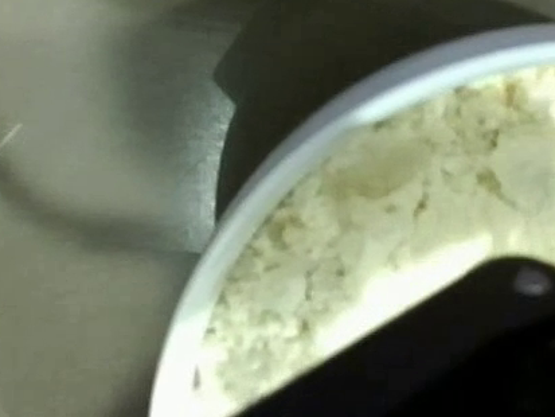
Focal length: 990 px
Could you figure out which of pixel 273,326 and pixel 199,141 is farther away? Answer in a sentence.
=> Out of pixel 273,326 and pixel 199,141, the one further from the camera is pixel 199,141.
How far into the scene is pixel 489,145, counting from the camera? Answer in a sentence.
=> In camera coordinates, pixel 489,145 has a depth of 183 mm.
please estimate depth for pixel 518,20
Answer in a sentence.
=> Relative to the camera, pixel 518,20 sits at a depth of 237 mm.
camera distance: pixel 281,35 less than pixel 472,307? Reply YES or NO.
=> NO.
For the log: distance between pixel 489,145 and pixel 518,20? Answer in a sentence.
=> A string stretched from pixel 489,145 to pixel 518,20 would measure 67 mm.
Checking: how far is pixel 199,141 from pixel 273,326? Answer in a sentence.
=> The distance of pixel 199,141 from pixel 273,326 is about 70 mm.
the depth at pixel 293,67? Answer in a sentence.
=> The z-distance from the camera to pixel 293,67 is 243 mm.
